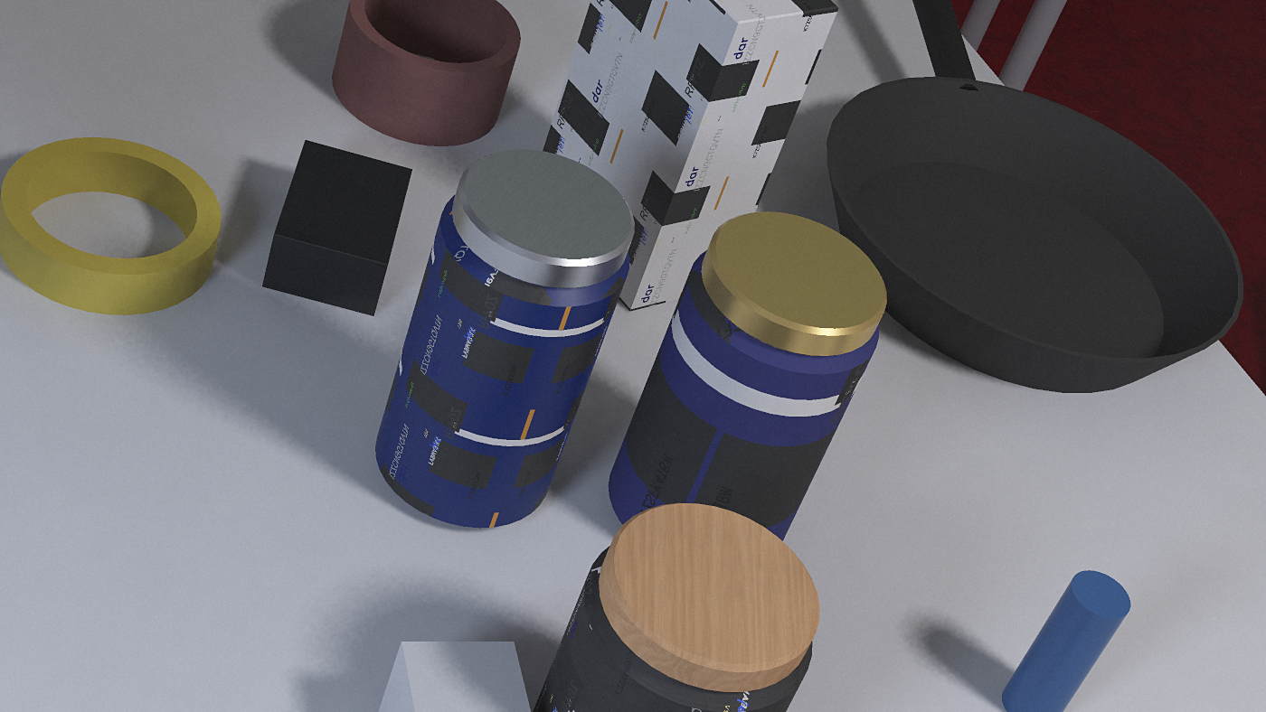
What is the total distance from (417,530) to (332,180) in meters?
0.198

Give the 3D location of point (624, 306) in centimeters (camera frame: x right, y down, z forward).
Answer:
(-0.4, -2.4, 105.1)

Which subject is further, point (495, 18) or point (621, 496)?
point (495, 18)

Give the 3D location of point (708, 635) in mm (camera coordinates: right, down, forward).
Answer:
(26, 98, 742)

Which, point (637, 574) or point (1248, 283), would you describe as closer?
point (637, 574)

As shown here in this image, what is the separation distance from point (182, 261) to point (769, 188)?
1.172 feet

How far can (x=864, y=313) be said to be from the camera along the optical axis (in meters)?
0.851

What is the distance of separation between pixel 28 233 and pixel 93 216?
6.0 cm

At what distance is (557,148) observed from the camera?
1.067 m

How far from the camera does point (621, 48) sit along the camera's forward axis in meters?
1.009

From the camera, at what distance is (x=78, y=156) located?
982mm

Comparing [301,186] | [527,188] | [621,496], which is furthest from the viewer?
[301,186]

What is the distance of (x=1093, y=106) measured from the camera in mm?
2704

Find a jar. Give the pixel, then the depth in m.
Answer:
[504,337], 0.830 m

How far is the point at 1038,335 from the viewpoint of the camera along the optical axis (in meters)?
1.127

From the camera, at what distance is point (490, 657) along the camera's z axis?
2.617 feet

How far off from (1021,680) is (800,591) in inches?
7.06

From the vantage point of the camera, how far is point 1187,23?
2955 mm
